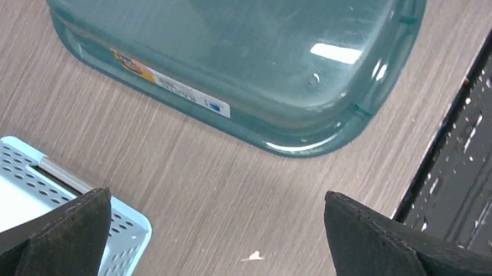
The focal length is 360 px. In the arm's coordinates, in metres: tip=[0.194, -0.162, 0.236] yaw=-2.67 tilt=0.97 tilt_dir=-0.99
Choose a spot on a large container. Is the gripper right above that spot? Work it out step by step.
Large container: at (260, 36)
Spot straight below the gripper: (251, 188)
Offset right in the picture ≈ 0.014 m
Offset up in the picture ≈ 0.122 m
Picture right, in the arm's axes = (cos(yaw), sin(yaw)) = (cos(-2.67), sin(-2.67)) = (-0.891, -0.454)
Picture up, in the arm's axes = (-sin(yaw), cos(yaw)) = (0.454, -0.891)
Move = offset right × picture right + offset up × picture up = 0.014 × (-0.891, -0.454) + 0.122 × (0.454, -0.891) = (0.043, -0.115) m
Target = tip + move = (0.194, -0.162) + (0.043, -0.115) = (0.237, -0.277) m
Distance to move = √(0.043² + (-0.115)²) = 0.123 m
Lined up (within 0.02 m)? 0.123 ≥ 0.02, so no
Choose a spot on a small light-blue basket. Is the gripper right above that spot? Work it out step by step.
Small light-blue basket: at (3, 153)
Spot straight below the gripper: (251, 188)
Offset right in the picture ≈ -0.252 m
Offset up in the picture ≈ 0.033 m
Picture right, in the arm's axes = (cos(yaw), sin(yaw)) = (cos(-2.67), sin(-2.67)) = (-0.891, -0.454)
Picture up, in the arm's axes = (-sin(yaw), cos(yaw)) = (0.454, -0.891)
Move = offset right × picture right + offset up × picture up = -0.252 × (-0.891, -0.454) + 0.033 × (0.454, -0.891) = (0.240, 0.085) m
Target = tip + move = (0.194, -0.162) + (0.240, 0.085) = (0.434, -0.077) m
Distance to move = √(0.240² + 0.085²) = 0.255 m
Lined up (within 0.02 m)? 0.255 ≥ 0.02, so no
